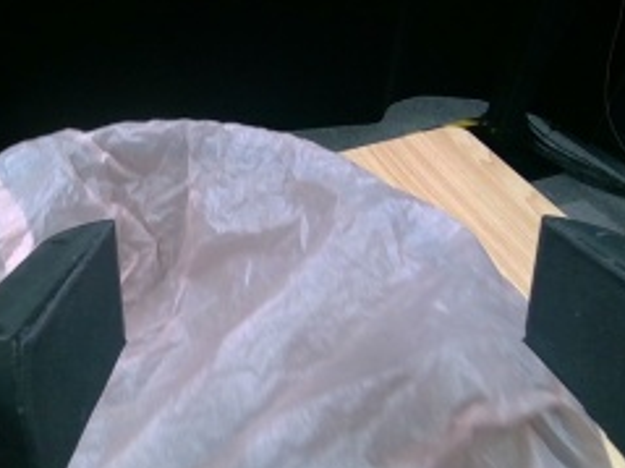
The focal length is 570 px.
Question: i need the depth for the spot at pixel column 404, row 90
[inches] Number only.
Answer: 63.7

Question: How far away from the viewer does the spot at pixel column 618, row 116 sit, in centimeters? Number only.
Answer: 155.2

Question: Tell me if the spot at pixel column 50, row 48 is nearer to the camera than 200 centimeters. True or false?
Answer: True

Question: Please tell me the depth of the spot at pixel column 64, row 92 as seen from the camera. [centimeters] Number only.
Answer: 120.9

